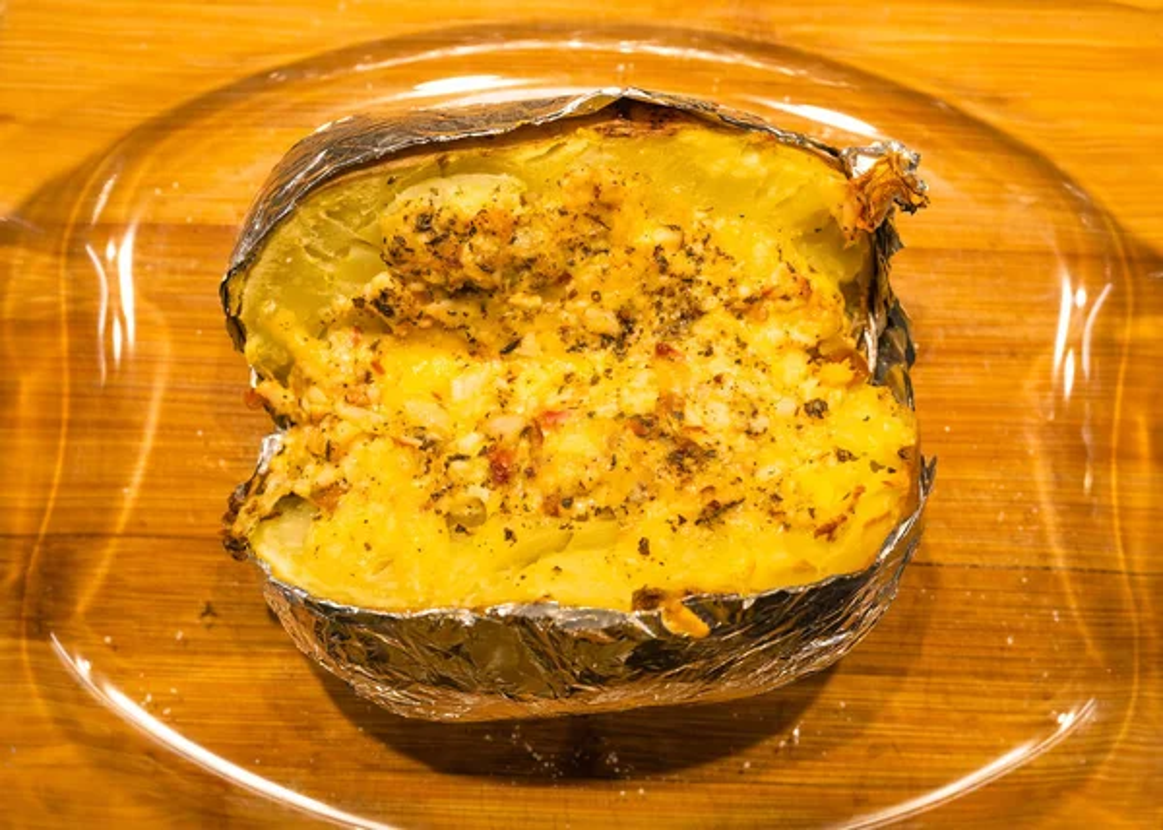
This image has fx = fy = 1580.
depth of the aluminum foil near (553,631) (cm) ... 26
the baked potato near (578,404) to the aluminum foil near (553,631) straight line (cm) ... 4
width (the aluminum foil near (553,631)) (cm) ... 11
